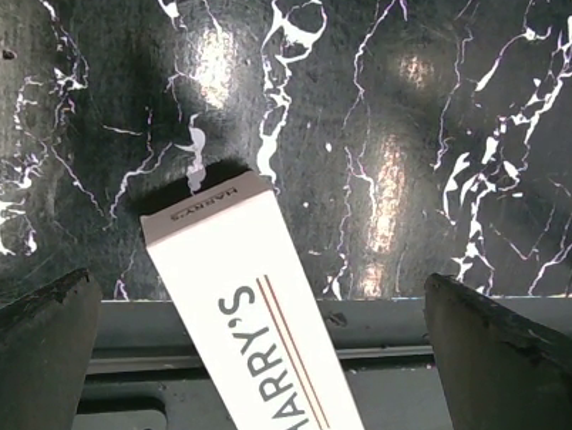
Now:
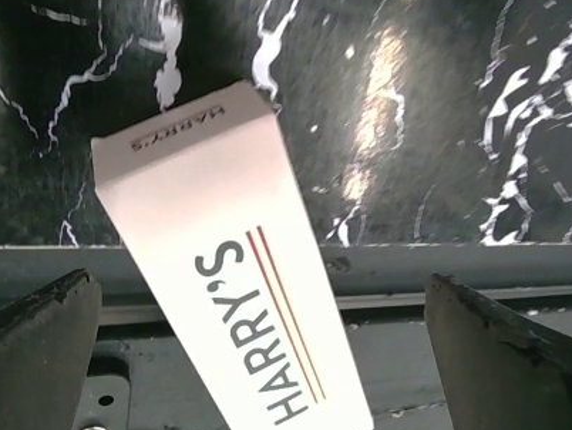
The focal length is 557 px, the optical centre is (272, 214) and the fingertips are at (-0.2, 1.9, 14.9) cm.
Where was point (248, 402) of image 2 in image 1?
[264, 427]
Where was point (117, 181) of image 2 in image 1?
[160, 241]
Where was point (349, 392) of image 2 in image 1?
[349, 422]
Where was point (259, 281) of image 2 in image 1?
[268, 319]
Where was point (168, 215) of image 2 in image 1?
[197, 266]
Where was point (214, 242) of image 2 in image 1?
[232, 287]
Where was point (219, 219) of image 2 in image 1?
[235, 268]
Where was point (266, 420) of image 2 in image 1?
out of view
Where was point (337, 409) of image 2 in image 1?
out of view
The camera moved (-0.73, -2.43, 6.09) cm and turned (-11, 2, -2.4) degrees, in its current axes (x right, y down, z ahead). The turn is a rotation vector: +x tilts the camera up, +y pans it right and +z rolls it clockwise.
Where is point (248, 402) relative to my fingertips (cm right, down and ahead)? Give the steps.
Same point in image 1: (264, 427)
Lens distortion: small
Without the rotation = (264, 427) rotated by (11, -2, 2.4) degrees = (239, 311)
Parallax in y = 311 - 402 = -91 px
Pixels from centre = 311 - 214 = 97 px
Depth = (focal length * move down - pixels from centre * move ahead) / parallax = (557 * (-2.43) - 97 * 6.09) / (-91) = (-1353.51 - 590.73) / (-91) = -1944.24 / (-91) = 21.4 cm
Right of the camera = (x - centre x) * depth / focal length = (248 - 272) * 21.4 / 557 = -0.9 cm
Down from the camera = (y - centre y) * depth / focal length = (402 - 214) * 21.4 / 557 = 7.2 cm
Offset = (right, down, depth) - fingertips = (-0.9, 7.2, 21.4) - (-0.2, 1.9, 14.9) = (-0.7, 5.3, 6.5) cm
Is that point where the fingertips would close? no
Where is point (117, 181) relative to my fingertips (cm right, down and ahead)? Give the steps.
Same point in image 1: (160, 241)
Lens distortion: small
Without the rotation = (160, 241) rotated by (11, -2, 2.4) degrees = (140, 128)
Parallax in y = 128 - 181 = -53 px
Pixels from centre = 128 - 214 = -86 px
Depth = (focal length * move down - pixels from centre * move ahead) / parallax = (557 * (-2.43) - (-86) * 6.09) / (-53) = (-1353.51 - (-523.74)) / (-53) = -829.77 / (-53) = 15.7 cm
Right of the camera = (x - centre x) * depth / focal length = (117 - 272) * 15.7 / 557 = -4.4 cm
Down from the camera = (y - centre y) * depth / focal length = (181 - 214) * 15.7 / 557 = -0.9 cm
Offset = (right, down, depth) - fingertips = (-4.4, -0.9, 15.7) - (-0.2, 1.9, 14.9) = (-4.2, -2.8, 0.8) cm
Is that point where the fingertips would close? no
